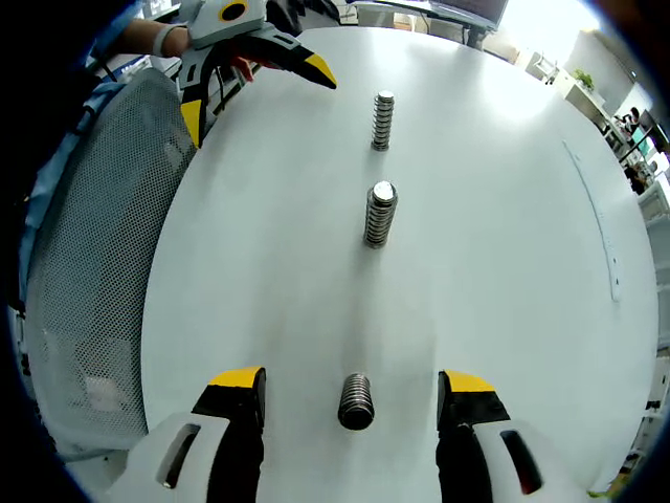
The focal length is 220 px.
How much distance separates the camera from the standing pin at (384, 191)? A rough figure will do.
Roughly 0.11 m
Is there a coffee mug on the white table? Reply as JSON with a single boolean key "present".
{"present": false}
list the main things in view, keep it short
Spring-wrapped metal pins, gripper fingers, white table, grey mesh surface, part of a monitor, plant
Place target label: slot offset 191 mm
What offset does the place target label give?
The label gives a slot offset of 191 mm.
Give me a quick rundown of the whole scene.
A wide-angle view looks over a white tabletop with three spring-wrapped metal pins in a rough line. Black and yellow gripper fingers show at the bottom edge, and a similar gripper is at the upper left by someone's arm. A grey mesh surface is on the left, with an office-like room in the background.
